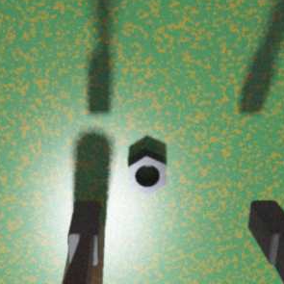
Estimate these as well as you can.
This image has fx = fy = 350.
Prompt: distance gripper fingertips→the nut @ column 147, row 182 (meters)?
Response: 0.043 m

